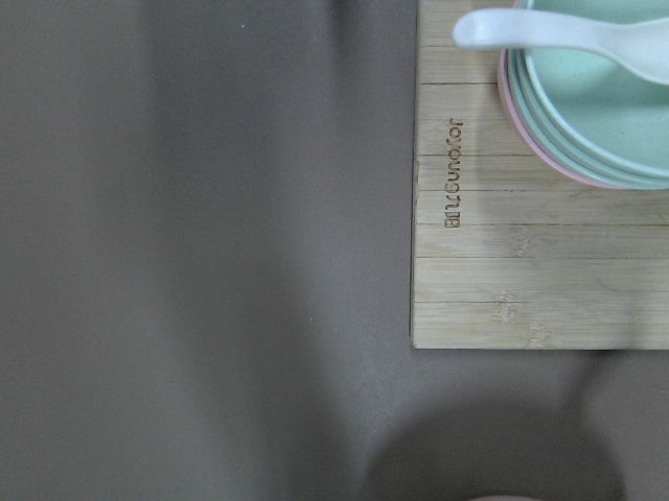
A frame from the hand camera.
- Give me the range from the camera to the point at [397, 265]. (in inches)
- 13.3 in
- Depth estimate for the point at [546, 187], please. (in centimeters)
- 31.6 cm
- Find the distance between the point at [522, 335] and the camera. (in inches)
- 13.0 in
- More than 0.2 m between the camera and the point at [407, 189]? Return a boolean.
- true
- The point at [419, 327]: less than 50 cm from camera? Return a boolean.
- true
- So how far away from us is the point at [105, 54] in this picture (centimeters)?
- 32.5 cm
